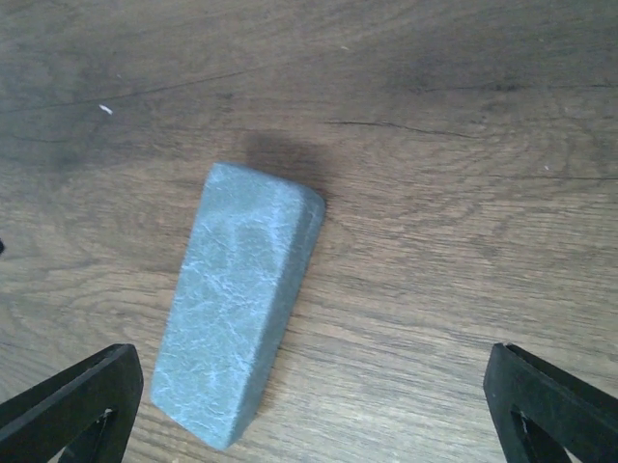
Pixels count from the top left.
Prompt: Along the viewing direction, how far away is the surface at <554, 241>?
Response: Close to 175 millimetres.

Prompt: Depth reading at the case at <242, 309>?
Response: About 207 millimetres.

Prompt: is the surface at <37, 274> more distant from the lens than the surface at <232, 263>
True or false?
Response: true

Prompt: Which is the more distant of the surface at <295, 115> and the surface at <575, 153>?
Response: The surface at <295, 115> sits farther back.

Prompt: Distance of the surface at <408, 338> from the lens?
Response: Its depth is about 203 millimetres.

